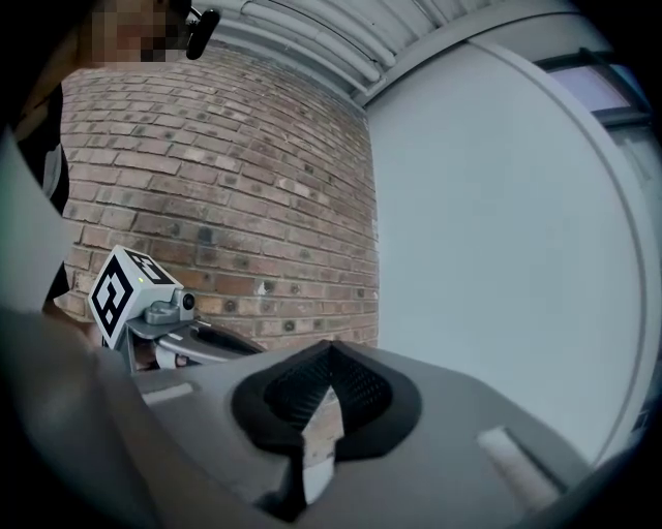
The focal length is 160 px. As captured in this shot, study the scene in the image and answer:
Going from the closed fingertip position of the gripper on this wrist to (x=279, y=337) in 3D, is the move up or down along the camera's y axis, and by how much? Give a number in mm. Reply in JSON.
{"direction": "down", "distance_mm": 165}

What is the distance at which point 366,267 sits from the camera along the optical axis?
2.299ft

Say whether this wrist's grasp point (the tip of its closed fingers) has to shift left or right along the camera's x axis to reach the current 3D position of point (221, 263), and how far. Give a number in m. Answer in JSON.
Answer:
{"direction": "left", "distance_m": 0.282}

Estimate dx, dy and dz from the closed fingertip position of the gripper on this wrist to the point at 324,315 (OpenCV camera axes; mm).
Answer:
(-22, 128, 427)

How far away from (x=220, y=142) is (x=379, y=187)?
30.92 inches

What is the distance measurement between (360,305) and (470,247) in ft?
1.598

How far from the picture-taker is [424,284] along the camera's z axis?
0.580m

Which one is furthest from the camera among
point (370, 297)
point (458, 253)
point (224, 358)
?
point (370, 297)

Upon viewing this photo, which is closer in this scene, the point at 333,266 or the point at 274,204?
the point at 274,204

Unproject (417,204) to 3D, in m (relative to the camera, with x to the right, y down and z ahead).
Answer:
(0.394, -0.281, 0.646)

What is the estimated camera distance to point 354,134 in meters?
0.814

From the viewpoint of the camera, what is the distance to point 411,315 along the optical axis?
1.969ft

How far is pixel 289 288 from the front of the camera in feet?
1.534

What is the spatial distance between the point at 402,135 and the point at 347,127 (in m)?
0.345

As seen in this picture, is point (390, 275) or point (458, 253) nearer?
point (458, 253)

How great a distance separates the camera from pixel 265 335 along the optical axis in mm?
404

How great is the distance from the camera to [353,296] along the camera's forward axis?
2.061 feet

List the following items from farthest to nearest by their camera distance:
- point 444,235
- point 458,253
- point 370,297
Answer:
point 370,297 → point 444,235 → point 458,253

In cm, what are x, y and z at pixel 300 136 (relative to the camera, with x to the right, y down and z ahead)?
(-13.8, -55.5, 55.9)

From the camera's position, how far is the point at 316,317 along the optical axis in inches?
20.18

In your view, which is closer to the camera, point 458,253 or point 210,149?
point 210,149

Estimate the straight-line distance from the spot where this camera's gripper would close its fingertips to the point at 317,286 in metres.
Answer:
0.427

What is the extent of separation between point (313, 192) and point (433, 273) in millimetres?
570

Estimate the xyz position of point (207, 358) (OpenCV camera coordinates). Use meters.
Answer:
(-0.098, 0.074, 0.092)

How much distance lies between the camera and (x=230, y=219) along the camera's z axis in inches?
14.98

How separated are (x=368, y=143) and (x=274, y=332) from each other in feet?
4.014

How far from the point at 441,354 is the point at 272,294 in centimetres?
63.7
